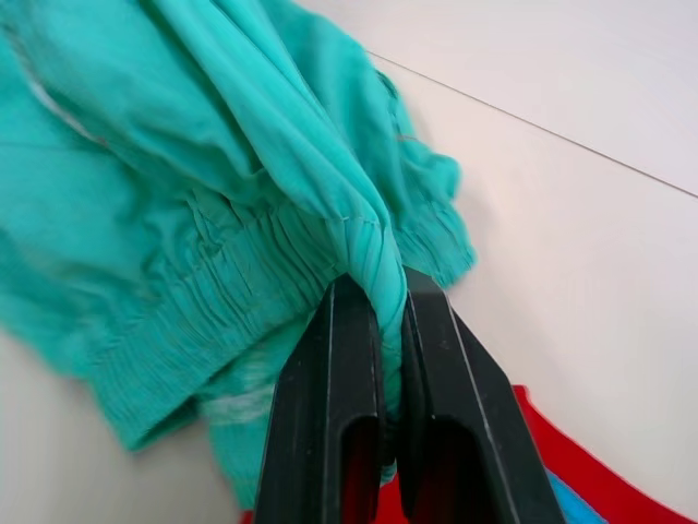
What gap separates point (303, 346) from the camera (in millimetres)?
64

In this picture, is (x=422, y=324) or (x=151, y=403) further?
(x=151, y=403)

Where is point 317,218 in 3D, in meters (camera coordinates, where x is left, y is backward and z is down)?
(0.006, -0.085, -0.008)

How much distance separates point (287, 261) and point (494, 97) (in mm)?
192

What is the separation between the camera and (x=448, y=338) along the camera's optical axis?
6.5cm

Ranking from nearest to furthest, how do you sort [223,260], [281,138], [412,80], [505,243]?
[281,138]
[223,260]
[505,243]
[412,80]

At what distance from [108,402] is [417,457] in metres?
0.109

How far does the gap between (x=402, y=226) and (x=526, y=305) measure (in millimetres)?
60

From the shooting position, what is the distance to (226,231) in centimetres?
11.7

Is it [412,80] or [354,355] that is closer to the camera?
[354,355]

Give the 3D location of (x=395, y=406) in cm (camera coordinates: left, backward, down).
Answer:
(-0.7, -6.5, 2.2)

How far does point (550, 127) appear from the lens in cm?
23.0

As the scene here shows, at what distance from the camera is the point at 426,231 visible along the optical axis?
0.156 meters

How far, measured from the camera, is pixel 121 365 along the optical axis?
12.9cm

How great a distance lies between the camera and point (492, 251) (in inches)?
6.83

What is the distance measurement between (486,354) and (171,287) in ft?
0.314

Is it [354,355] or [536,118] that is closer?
[354,355]

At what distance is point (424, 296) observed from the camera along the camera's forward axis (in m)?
0.070

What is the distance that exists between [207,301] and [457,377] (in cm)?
8.0

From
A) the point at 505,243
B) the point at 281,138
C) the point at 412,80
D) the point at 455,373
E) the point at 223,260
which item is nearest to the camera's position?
the point at 455,373

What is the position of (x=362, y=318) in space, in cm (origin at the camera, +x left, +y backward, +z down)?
(-0.2, -6.6, 0.9)

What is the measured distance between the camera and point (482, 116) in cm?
23.3
